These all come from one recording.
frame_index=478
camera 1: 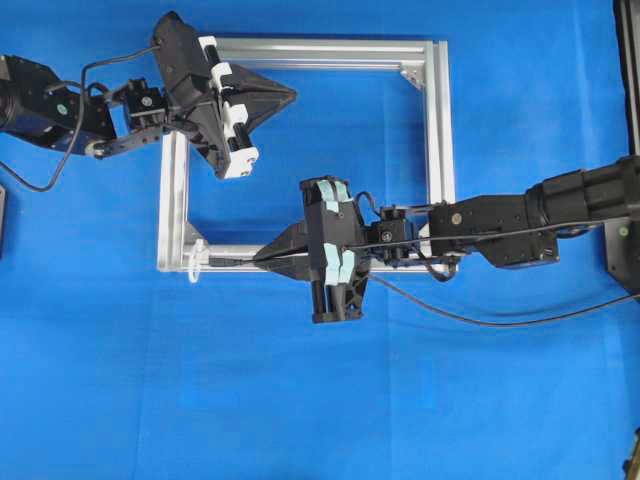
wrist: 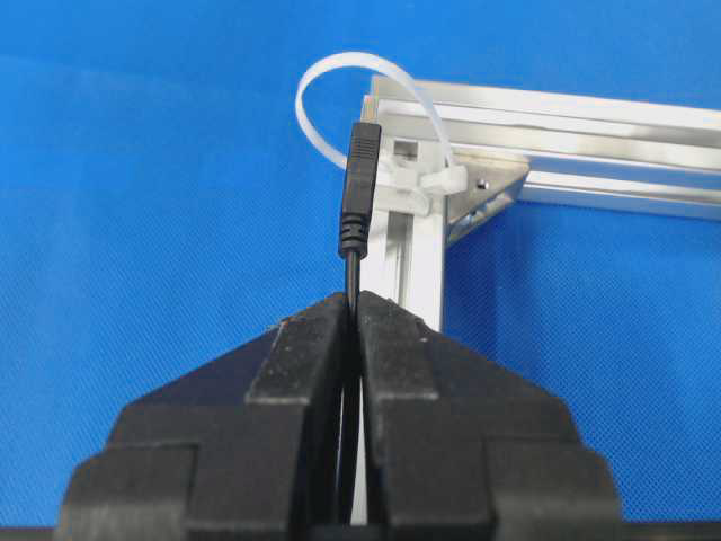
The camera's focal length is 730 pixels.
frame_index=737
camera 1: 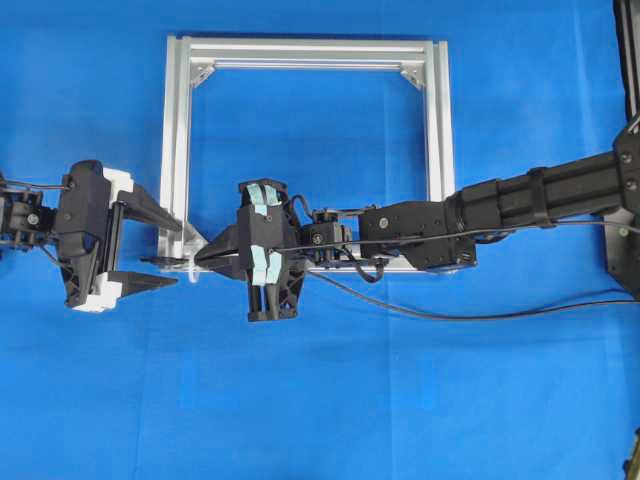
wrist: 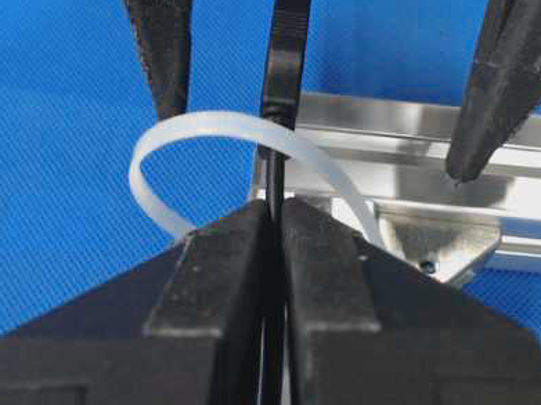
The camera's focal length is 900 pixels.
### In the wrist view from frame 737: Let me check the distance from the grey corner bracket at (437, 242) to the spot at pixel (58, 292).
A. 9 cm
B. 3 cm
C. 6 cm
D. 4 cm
A. 9 cm

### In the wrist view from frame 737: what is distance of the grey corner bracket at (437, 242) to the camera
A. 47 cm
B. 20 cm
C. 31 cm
B. 20 cm

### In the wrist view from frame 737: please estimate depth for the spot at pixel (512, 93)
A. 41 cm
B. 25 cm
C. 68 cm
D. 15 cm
D. 15 cm

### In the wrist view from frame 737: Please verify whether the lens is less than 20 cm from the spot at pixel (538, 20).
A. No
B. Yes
B. Yes

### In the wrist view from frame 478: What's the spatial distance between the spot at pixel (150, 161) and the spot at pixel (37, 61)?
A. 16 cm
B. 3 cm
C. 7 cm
C. 7 cm

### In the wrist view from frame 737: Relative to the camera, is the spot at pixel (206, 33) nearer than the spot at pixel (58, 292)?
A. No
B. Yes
A. No

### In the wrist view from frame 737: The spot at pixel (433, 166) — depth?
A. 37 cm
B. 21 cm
B. 21 cm

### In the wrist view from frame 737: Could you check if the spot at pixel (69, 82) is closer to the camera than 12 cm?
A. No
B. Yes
A. No

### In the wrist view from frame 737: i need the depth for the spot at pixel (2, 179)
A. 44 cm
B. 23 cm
B. 23 cm

